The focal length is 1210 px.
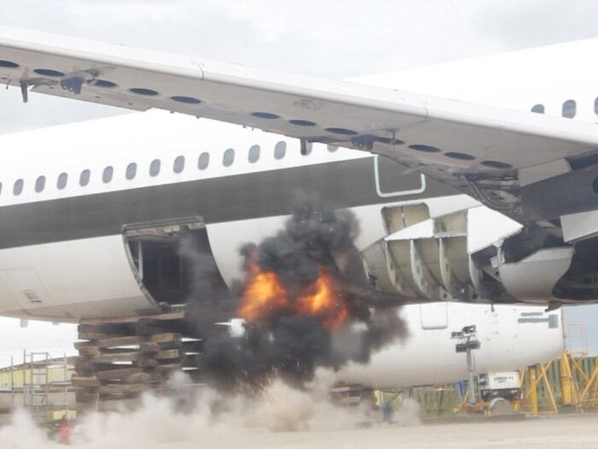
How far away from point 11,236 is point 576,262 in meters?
10.3

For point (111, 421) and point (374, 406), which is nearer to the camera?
point (111, 421)

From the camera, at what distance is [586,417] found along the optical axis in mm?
19254

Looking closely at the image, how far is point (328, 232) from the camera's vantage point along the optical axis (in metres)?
18.4

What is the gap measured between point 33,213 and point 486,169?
9.40 metres

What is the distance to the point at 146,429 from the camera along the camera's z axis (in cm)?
2117

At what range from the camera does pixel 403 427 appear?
2076cm

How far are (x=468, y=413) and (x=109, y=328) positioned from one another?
41.7ft

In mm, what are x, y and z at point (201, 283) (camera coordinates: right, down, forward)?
(-1688, 1023, 20856)

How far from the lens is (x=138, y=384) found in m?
21.7

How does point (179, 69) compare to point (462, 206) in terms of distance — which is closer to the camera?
point (179, 69)

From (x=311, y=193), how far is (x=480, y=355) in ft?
33.2

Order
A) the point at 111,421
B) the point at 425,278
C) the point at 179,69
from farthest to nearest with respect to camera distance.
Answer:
1. the point at 111,421
2. the point at 425,278
3. the point at 179,69

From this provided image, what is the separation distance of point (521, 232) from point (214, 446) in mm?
5191

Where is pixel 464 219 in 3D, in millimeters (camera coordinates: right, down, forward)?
(2379, -73, 17419)

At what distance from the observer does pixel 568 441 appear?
12.6 metres

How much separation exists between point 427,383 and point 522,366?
2365mm

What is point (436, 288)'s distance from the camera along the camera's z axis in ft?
60.5

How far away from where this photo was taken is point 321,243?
1848 centimetres

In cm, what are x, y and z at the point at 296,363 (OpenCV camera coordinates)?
(-4, 226, 1976)

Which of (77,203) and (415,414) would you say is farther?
(415,414)

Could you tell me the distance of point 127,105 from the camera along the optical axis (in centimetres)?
1417

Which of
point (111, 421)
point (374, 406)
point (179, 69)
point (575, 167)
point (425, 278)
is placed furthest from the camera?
point (374, 406)
